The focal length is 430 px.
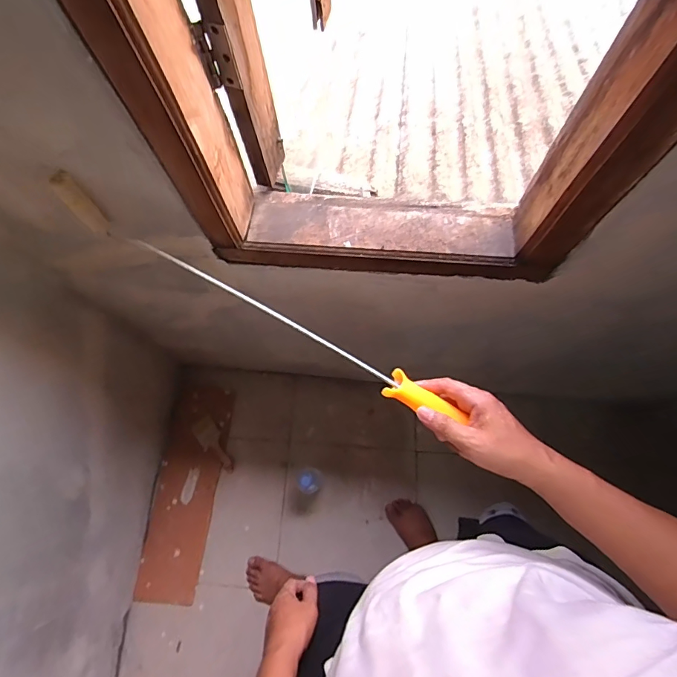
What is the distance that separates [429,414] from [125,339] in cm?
92.1

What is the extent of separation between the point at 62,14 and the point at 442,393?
18.86 inches

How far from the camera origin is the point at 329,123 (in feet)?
3.630

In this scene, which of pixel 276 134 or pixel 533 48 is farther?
pixel 533 48

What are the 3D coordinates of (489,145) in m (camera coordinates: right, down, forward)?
(0.380, -0.487, 1.028)

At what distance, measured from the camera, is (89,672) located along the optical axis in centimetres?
110.1

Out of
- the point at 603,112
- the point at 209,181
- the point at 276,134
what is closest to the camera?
the point at 603,112

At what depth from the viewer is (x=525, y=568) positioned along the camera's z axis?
38.1 cm

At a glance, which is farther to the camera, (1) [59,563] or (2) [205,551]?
(2) [205,551]

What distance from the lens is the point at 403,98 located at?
1142 mm

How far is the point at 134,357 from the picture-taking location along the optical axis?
1.174m

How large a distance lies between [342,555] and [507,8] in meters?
1.870

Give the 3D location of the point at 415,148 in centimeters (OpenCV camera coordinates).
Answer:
(19.4, -47.8, 103.0)

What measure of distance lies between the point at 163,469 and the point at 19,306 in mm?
758

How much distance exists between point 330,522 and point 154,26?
4.217 ft

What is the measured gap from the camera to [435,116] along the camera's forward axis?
1.085 meters

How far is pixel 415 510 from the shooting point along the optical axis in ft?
4.301

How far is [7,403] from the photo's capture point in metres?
0.753

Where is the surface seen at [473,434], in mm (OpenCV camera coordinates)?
(140, 97, 451)

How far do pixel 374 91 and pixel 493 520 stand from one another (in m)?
1.126

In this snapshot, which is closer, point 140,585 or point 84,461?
point 84,461

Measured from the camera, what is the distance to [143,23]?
30.3cm

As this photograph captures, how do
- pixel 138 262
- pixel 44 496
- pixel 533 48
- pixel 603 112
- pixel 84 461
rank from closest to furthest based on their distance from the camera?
pixel 603 112
pixel 138 262
pixel 44 496
pixel 84 461
pixel 533 48
